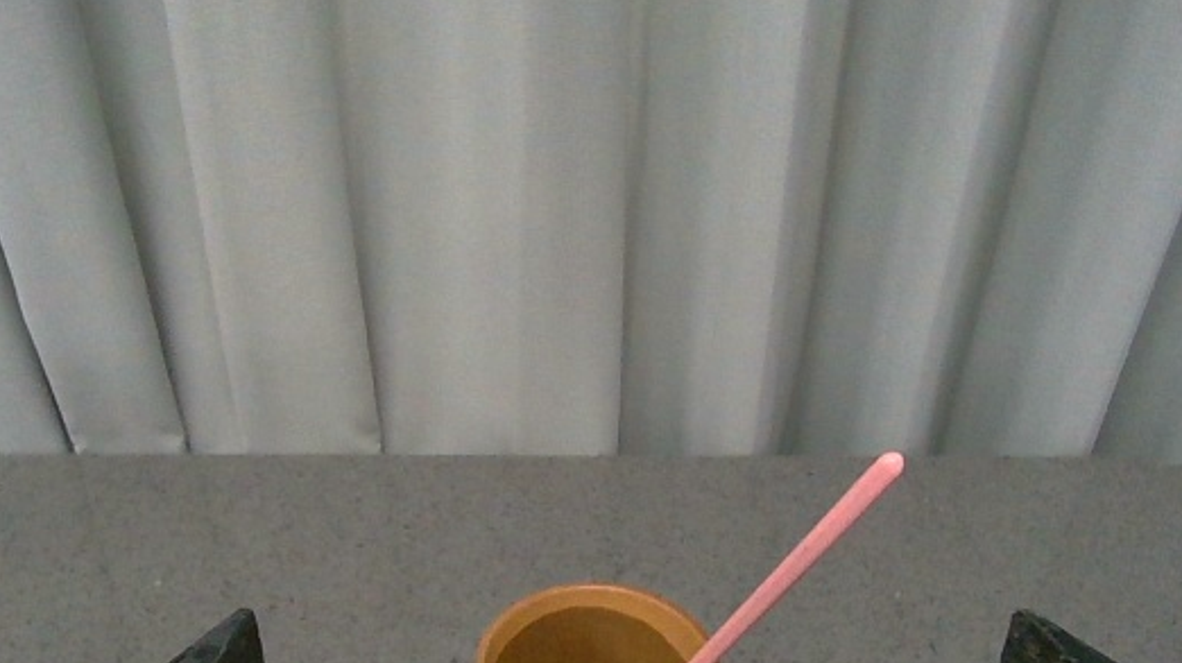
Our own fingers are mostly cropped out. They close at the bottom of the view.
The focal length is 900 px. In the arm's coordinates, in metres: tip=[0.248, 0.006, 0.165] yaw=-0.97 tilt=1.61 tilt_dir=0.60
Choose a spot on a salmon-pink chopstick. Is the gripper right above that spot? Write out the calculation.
Salmon-pink chopstick: at (884, 471)
Spot straight below the gripper: below the picture
Offset right in the picture ≈ 0.068 m
Offset up in the picture ≈ 0.095 m
Picture right, in the arm's axes = (cos(yaw), sin(yaw)) = (cos(-0.97), sin(-0.97)) = (0.565, -0.825)
Picture up, in the arm's axes = (-sin(yaw), cos(yaw)) = (0.825, 0.565)
Move = offset right × picture right + offset up × picture up = 0.068 × (0.565, -0.825) + 0.095 × (0.825, 0.565) = (0.117, -0.002) m
Target = tip + move = (0.248, 0.006) + (0.117, -0.002) = (0.365, 0.004) m
Distance to move = √(0.117² + (-0.002)²) = 0.117 m
Lined up (within 0.02 m)? 0.117 ≥ 0.02, so no
